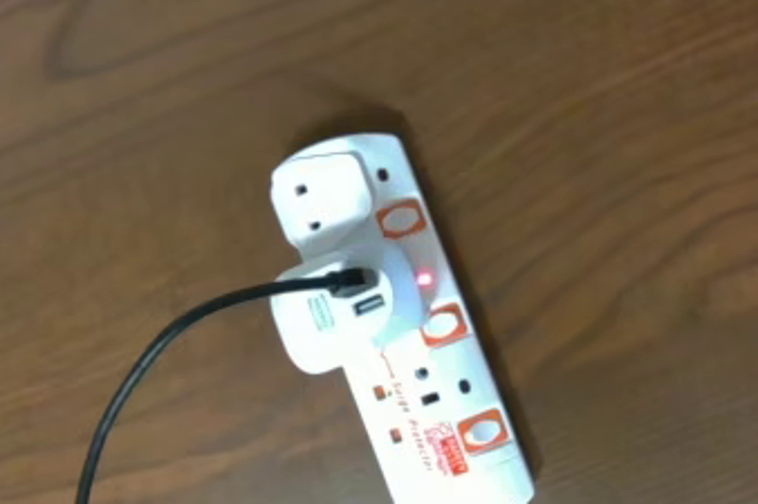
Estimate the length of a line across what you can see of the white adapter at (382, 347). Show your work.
Physical span ≈ 7.9 cm
Endpoints: (317, 373), (468, 314)
Apparent span = √((468 - 317)² + (373 - 314)²) = 162 px
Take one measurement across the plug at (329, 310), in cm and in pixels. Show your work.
Physical span ≈ 6.7 cm
Endpoints: (279, 331), (414, 277)
Apparent span = √((414 - 279)² + (331 - 277)²) = 145 px
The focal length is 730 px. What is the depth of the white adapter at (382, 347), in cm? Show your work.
Depth = focal length · physical span / apparent span = 730 · 7.9 / 162 = 35.6 cm
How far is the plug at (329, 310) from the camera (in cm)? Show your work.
Depth = focal length · physical span / apparent span = 730 · 6.7 / 145 = 33.7 cm
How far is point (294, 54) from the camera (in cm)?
38.7
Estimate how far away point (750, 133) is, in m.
0.335
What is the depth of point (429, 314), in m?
0.350
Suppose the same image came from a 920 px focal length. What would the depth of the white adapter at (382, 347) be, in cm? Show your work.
Depth = focal length · physical span / apparent span = 920 · 7.9 / 162 = 44.9 cm
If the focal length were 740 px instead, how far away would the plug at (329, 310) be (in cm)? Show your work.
Depth = focal length · physical span / apparent span = 740 · 6.7 / 145 = 34.2 cm
